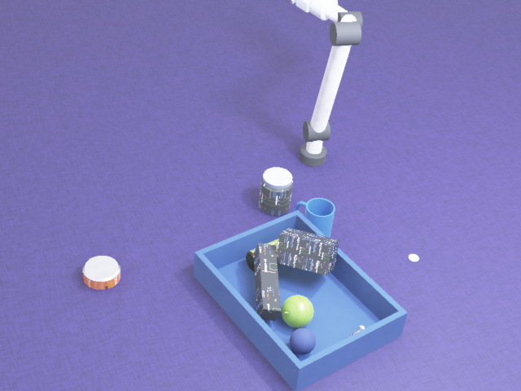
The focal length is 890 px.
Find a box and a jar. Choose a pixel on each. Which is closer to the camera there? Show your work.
Box: at (267, 282), depth ≈ 198.6 cm
Jar: at (276, 191), depth ≈ 222.4 cm
Depths: 198.6 < 222.4
Answer: box
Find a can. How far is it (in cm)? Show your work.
Location: (101, 272)
Opposite edges: (83, 272), (120, 272)
Size in pixels = 120 - 83 = 37 px
Actual size ≈ 8.2 cm
Depth = focal length · actual size / size in pixels = 890 · 8.2 / 37 = 197.2 cm
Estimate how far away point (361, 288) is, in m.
2.046
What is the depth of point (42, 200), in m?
2.253
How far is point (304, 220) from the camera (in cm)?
216.1
